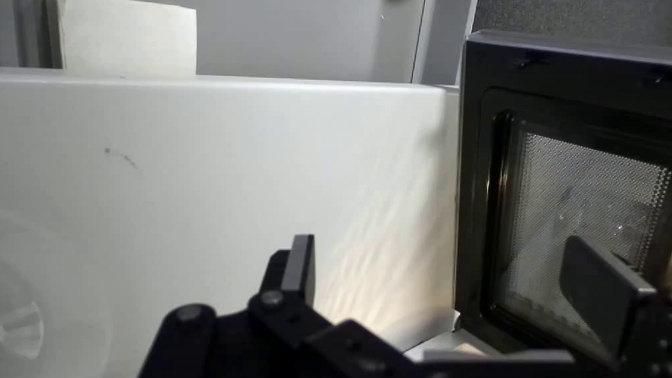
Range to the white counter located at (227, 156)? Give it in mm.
304 millimeters.
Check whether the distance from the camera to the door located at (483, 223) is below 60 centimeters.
Yep
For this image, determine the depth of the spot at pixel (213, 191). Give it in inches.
The spot at pixel (213, 191) sits about 12.0 inches away.
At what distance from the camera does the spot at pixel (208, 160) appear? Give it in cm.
Approximately 29.6 centimeters.
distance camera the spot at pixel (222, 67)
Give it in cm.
Depth: 47.9 centimeters.
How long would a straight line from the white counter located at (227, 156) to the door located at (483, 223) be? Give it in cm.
Estimated: 29.1 centimeters.
